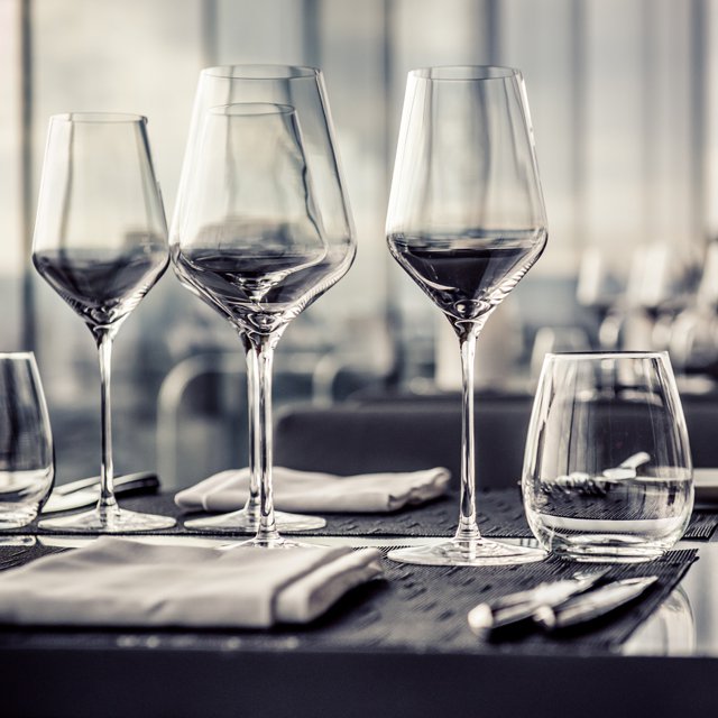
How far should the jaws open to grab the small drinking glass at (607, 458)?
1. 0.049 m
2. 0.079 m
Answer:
2. 0.079 m
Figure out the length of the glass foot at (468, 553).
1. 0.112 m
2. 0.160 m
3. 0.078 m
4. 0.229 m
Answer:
3. 0.078 m
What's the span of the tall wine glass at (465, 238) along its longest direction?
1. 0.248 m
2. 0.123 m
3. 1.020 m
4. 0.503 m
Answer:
1. 0.248 m
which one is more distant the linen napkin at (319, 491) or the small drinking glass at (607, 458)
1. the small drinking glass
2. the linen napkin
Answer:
2. the linen napkin
